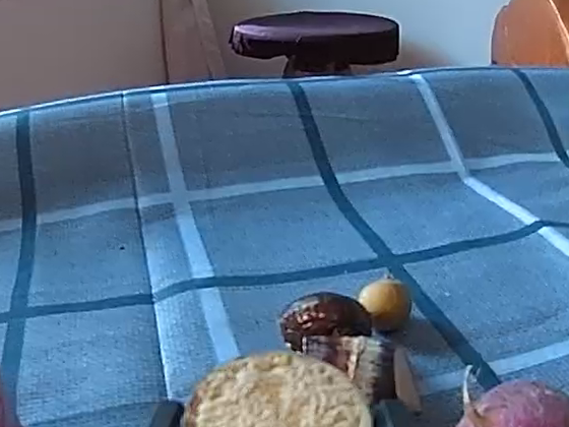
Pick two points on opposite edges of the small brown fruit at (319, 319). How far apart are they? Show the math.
True span ≈ 3.6 cm
Edge pixels: (280, 328), (364, 309)
Apparent span = √((364 − 280)² + (328 − 309)²) = 86 px
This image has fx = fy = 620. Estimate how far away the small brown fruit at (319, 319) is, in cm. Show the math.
Distance from the camera = focal length × true span / apparent span = 620 × 3.6 / 86 = 26.0 cm
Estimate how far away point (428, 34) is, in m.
2.428
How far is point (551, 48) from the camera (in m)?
1.334
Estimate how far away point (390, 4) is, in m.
2.400
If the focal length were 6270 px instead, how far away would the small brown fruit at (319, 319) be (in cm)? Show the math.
Distance from the camera = focal length × true span / apparent span = 6270 × 3.6 / 86 = 262.5 cm
